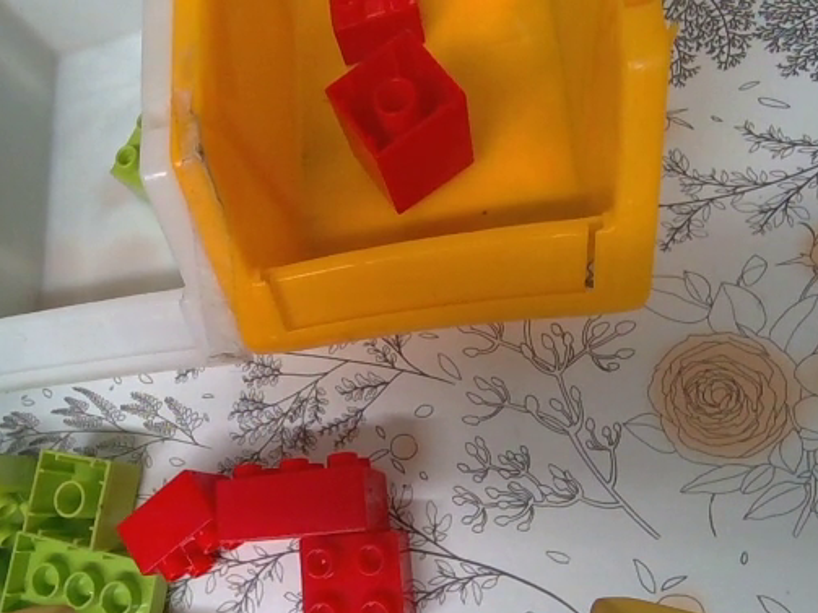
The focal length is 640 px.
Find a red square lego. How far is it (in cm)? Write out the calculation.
Position in the image: (399, 106)
Endpoints: (362, 61), (450, 178)
Apparent size = sqrt((450 - 362)^2 + (178 - 61)^2) = 146 px
Real size: about 4.8 cm
Depth = focal length * real size / apparent size = 640 * 4.8 / 146 = 21.0 cm
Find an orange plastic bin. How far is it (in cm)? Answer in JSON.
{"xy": [540, 231], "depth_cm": 17.0}
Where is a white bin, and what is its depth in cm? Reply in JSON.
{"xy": [26, 269], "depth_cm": 26.9}
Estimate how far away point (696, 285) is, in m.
0.197
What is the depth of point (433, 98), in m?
0.192
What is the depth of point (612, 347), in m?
0.201
